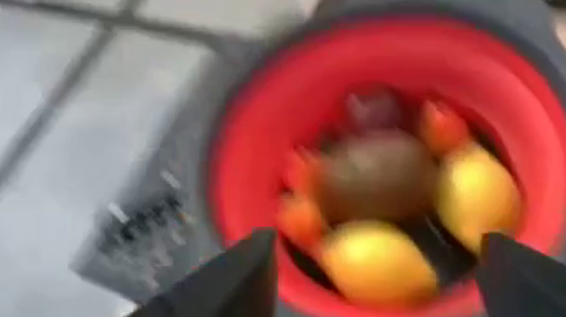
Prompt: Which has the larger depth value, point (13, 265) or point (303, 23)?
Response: point (13, 265)

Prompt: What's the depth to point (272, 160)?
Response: 0.31 metres

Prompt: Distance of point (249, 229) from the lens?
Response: 0.28 metres

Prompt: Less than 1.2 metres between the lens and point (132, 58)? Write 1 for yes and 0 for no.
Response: 0

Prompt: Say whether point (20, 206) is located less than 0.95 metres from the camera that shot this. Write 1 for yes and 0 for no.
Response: 0

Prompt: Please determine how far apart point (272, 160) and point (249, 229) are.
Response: 0.05 metres

